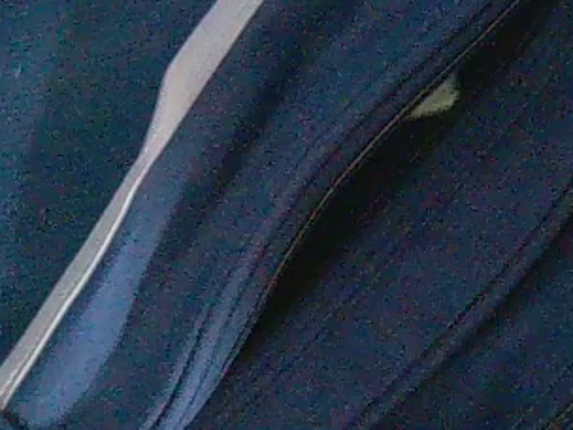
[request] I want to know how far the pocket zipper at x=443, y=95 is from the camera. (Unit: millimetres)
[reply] 191 mm
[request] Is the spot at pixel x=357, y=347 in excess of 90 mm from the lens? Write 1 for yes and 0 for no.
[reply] 1
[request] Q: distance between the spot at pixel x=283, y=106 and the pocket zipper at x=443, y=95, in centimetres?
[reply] 4.2 cm
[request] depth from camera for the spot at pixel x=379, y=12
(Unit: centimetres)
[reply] 18.3 cm
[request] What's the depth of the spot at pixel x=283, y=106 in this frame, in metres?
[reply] 0.187 m
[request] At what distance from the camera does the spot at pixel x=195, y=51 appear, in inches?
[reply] 7.8 in
